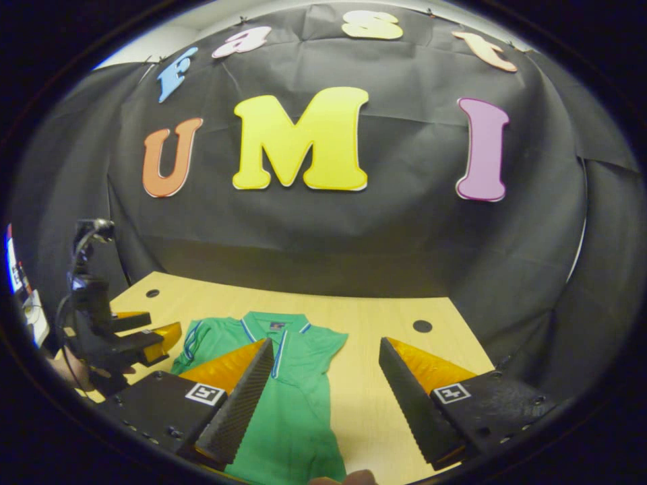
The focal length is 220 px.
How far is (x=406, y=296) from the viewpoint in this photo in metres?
0.606

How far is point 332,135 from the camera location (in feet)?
1.447

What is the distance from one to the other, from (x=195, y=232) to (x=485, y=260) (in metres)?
0.860

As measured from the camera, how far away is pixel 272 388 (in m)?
0.297

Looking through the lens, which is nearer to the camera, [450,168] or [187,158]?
[450,168]

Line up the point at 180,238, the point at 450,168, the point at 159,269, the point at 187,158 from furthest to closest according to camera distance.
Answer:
the point at 159,269 > the point at 180,238 > the point at 187,158 > the point at 450,168

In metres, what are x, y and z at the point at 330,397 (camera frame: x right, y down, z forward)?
(0.012, 0.313, 0.292)

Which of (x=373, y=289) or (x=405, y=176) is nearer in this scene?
(x=405, y=176)

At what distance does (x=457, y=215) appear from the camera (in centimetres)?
45.6

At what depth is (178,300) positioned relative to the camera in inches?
20.83

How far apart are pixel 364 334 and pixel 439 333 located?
0.197m

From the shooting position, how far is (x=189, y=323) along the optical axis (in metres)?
0.442

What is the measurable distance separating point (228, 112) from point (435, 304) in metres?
0.882

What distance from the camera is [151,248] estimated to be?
62.6 cm

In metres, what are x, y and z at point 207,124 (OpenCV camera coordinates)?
(-0.336, -0.393, 0.469)

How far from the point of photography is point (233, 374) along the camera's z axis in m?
0.087

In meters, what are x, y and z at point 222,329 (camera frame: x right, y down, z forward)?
(-0.246, 0.236, 0.439)

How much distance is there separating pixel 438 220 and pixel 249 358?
19.92 inches

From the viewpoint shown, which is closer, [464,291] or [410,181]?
[410,181]

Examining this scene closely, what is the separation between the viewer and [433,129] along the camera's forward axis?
1.296 ft

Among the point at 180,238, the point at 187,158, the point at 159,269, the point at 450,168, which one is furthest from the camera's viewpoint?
the point at 159,269

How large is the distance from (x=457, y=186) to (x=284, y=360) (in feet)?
1.917

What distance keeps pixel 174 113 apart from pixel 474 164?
0.925 m
